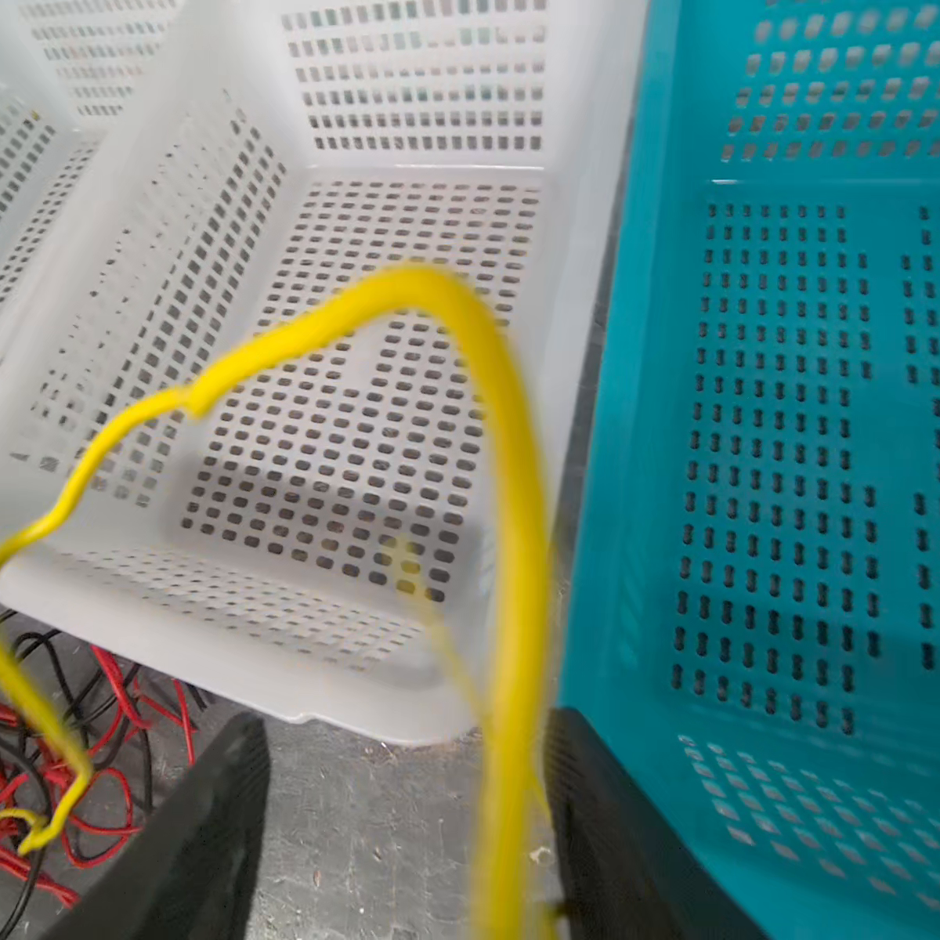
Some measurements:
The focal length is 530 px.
tcp to the teal basket at [887, 487] along the approach axis, how far -> 148 mm
I need to line up with the teal basket at [887, 487]. How far sideways? -> Right: 218 mm
